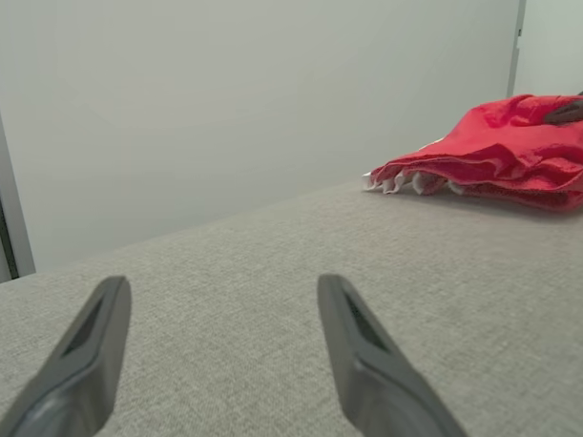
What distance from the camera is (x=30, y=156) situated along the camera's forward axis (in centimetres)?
52.9

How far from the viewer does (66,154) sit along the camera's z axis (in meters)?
0.554

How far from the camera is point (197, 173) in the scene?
680mm

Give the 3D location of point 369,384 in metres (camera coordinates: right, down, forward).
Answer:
(0.013, 0.027, 0.076)

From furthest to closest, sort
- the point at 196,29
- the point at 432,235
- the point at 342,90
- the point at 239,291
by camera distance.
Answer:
the point at 342,90 > the point at 196,29 > the point at 432,235 > the point at 239,291

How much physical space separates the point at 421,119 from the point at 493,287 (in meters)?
0.773

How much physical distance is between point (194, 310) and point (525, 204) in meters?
0.281

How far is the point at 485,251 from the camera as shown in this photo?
0.947 feet

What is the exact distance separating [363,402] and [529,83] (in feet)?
3.856

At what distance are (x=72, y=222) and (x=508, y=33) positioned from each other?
97.6 cm

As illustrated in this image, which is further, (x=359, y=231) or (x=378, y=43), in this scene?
(x=378, y=43)

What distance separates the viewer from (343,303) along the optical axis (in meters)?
0.094

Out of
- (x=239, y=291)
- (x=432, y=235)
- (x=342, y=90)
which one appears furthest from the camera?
(x=342, y=90)

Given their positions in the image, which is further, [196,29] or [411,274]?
[196,29]

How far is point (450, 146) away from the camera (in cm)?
40.2

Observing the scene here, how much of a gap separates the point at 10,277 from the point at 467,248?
0.539m

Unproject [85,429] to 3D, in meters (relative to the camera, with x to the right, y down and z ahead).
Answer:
(-0.036, 0.037, 0.076)

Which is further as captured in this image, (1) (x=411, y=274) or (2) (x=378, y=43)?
(2) (x=378, y=43)

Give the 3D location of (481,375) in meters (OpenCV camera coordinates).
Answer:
(0.068, 0.057, 0.172)

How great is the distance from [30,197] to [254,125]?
339 mm

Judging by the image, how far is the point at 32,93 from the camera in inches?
20.30

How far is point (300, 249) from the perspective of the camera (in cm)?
29.2

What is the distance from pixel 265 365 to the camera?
0.174 meters
